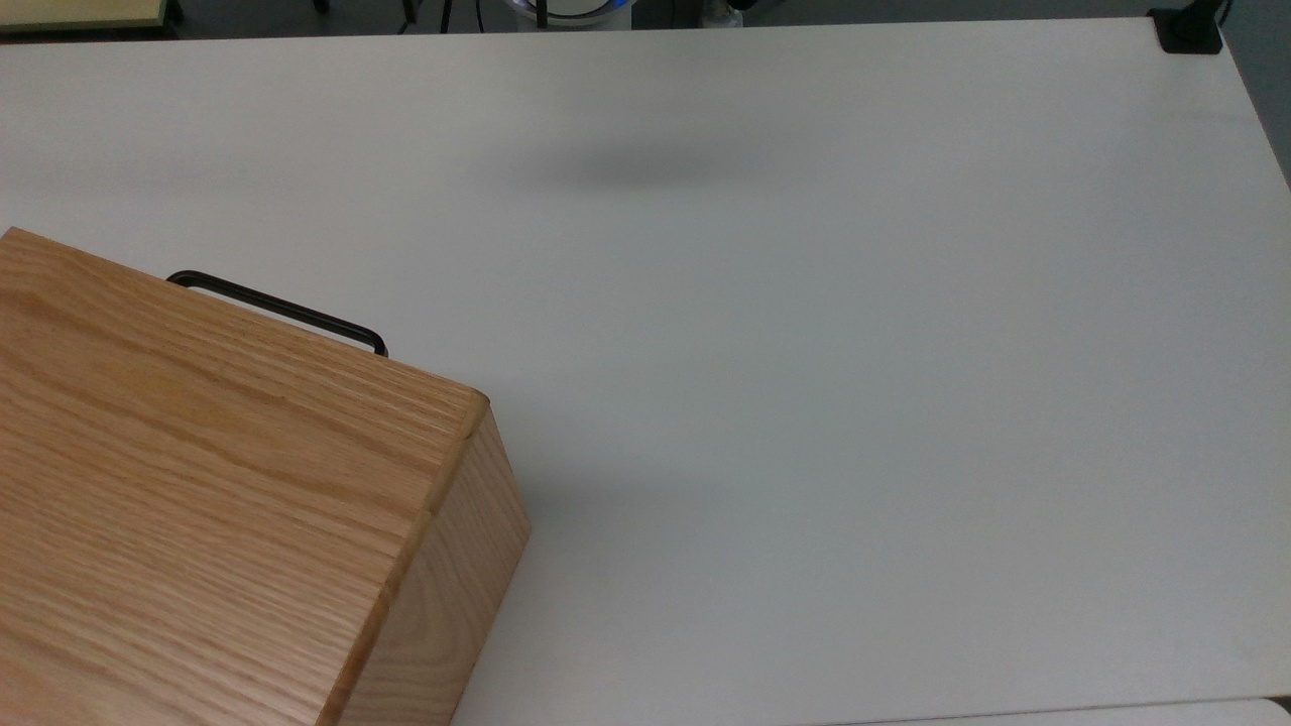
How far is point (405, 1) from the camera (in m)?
0.627
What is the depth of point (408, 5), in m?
0.630
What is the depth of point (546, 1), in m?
0.635
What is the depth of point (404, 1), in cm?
62.7
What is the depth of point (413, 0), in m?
0.637
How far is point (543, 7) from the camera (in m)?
0.635
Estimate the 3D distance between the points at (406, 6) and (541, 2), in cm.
9.4
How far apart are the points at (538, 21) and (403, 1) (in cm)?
9.4
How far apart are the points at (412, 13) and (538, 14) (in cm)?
8.9
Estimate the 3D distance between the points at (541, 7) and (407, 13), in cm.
9.5
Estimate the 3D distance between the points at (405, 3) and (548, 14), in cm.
9.9
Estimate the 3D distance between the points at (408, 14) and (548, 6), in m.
0.099
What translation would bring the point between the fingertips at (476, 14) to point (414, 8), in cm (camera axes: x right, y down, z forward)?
-4.3, 0.0, -1.0
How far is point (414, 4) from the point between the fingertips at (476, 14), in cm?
4.4
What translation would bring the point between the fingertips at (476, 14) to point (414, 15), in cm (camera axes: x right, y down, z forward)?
-4.3, 0.4, -1.0
